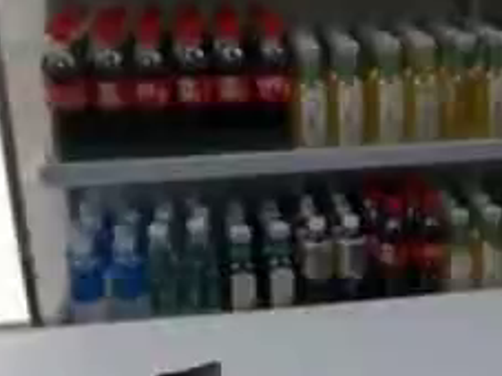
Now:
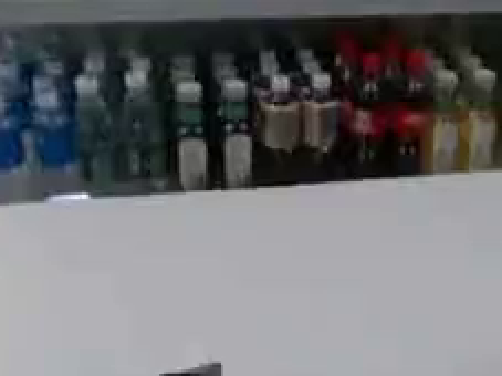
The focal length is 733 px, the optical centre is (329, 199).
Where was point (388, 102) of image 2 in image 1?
[409, 237]
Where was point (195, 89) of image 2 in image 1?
[245, 231]
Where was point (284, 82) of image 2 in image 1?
[320, 223]
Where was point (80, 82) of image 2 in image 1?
[152, 229]
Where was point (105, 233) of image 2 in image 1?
[186, 340]
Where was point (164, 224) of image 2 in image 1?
[224, 334]
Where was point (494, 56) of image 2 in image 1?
out of view
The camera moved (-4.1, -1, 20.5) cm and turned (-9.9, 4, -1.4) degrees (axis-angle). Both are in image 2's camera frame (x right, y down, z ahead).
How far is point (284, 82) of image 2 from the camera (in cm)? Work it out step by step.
In image 1: (320, 223)
Lens distortion: small
Without the rotation = (320, 223) rotated by (9.9, -4, 1.4) degrees = (269, 95)
Shift in x = 269 - 284 = -15 px
Pixels from centre = 269 - 329 = -60 px
Depth = (focal length × move right - pixels from centre × move ahead) / shift = (733 × (-4.1) - (-60) × 20.5) / (-15) = (-3005.3 - (-1230)) / (-15) = -1775.3 / (-15) = 118.4 cm
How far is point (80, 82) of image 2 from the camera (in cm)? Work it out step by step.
In image 1: (152, 229)
Lens distortion: small
Without the rotation = (152, 229) rotated by (9.9, -4, 1.4) degrees = (96, 96)
Shift in x = 96 - 80 = 16 px
Pixels from centre = 96 - 329 = -233 px
Depth = (focal length × move right - pixels from centre × move ahead) / shift = (733 × (-4.1) - (-233) × 20.5) / 16 = (-3005.3 - (-4776.5)) / 16 = 1771.2 / 16 = 110.7 cm
